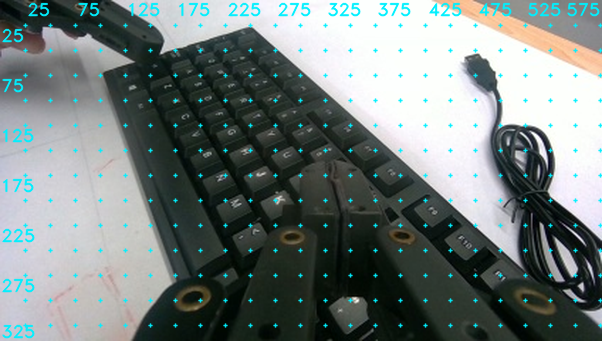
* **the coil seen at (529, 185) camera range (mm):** 171
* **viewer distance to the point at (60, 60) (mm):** 264
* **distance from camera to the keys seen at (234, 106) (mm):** 195
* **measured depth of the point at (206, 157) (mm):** 169
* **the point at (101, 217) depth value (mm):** 166
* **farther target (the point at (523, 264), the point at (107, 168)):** point at (107, 168)
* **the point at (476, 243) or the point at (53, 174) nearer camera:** point at (476, 243)
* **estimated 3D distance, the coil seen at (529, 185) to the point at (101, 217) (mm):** 237
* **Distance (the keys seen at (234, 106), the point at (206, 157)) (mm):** 43
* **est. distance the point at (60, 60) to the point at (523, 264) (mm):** 366
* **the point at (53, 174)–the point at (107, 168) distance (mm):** 31
